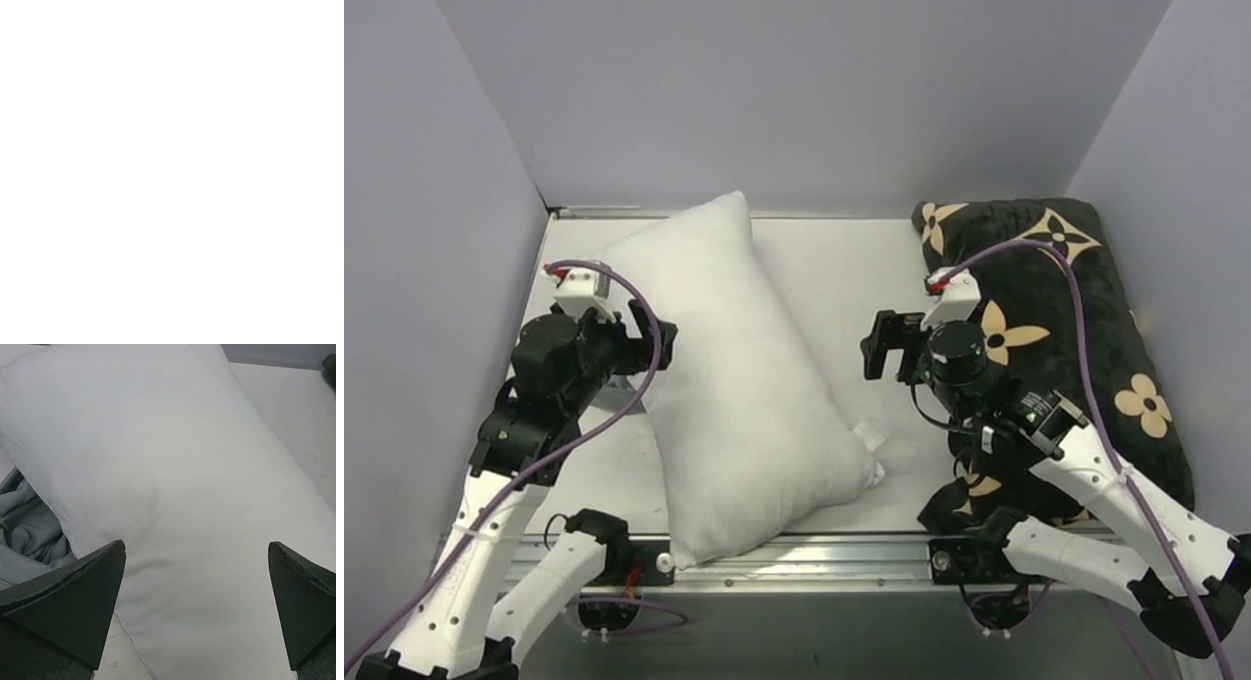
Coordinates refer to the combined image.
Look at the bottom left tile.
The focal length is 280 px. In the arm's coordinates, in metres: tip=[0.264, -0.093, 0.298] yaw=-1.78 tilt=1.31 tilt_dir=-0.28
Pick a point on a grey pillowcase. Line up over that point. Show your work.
Grey pillowcase: pixel (22, 535)
Going straight down, the gripper lands at: (168, 583)
Gap right in the picture ≈ -0.181 m
Gap up in the picture ≈ 0.071 m
Picture right, in the arm's axes = (cos(yaw), sin(yaw)) = (cos(-1.78), sin(-1.78)) = (-0.208, -0.978)
Picture up, in the arm's axes = (-sin(yaw), cos(yaw)) = (0.978, -0.208)
Move = gap right * picture right + gap up * picture up = -0.181 * (-0.208, -0.978) + 0.071 * (0.978, -0.208) = (0.107, 0.162) m
Goal = tip + move = (0.264, -0.093) + (0.107, 0.162) = (0.371, 0.069) m
Distance to move = sqrt(0.107^2 + 0.162^2) = 0.194 m
Lined up before the move (within 0.02 m)? 0.194 >= 0.02, so no
